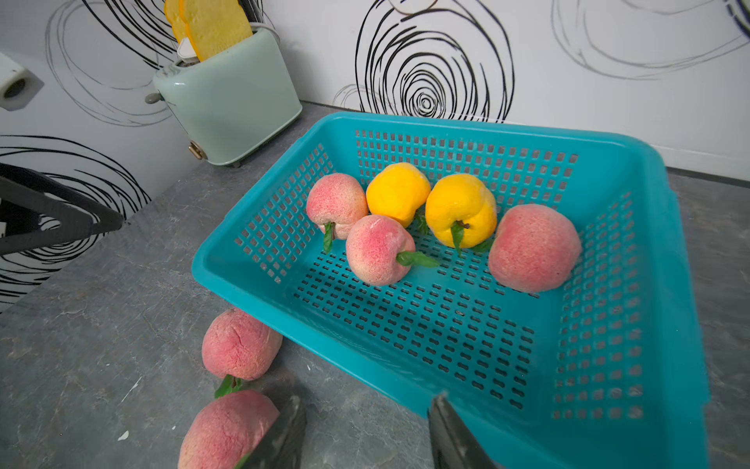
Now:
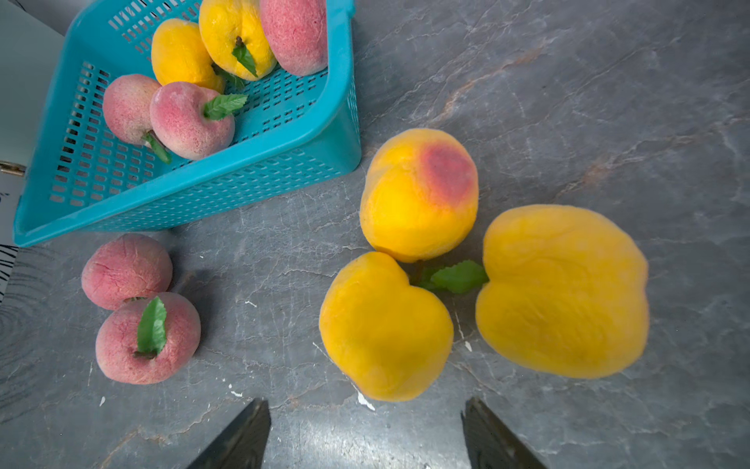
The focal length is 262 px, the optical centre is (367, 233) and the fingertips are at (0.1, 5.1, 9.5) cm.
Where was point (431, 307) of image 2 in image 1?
out of view
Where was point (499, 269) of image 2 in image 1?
out of view
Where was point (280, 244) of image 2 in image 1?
[402, 437]
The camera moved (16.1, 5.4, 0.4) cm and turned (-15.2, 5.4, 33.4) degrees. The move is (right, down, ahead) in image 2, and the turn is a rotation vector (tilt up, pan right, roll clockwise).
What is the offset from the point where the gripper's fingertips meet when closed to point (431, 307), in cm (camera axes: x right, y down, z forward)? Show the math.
In image 1: out of view, so can't triangulate
Depth by eye ~ 14.4 cm
Right of the camera ~ 3.5 cm
Down from the camera ~ 3.8 cm
Offset = (right, down, depth) - fingertips = (3.5, 3.8, 14.4) - (0.1, 5.1, 9.5) = (3.4, -1.3, 4.9) cm
Between the fingers? no
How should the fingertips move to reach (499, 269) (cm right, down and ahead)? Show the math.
In image 1: out of view, so can't triangulate
Depth by eye ~ 12.4 cm
Right of the camera = (x - centre x) * depth / focal length = (499 - 367) * 12.4 / 262 = 6.2 cm
Down from the camera = (y - centre y) * depth / focal length = (269 - 233) * 12.4 / 262 = 1.7 cm
Offset = (right, down, depth) - fingertips = (6.2, 1.7, 12.4) - (0.1, 5.1, 9.5) = (6.1, -3.4, 2.9) cm
Between the fingers? no
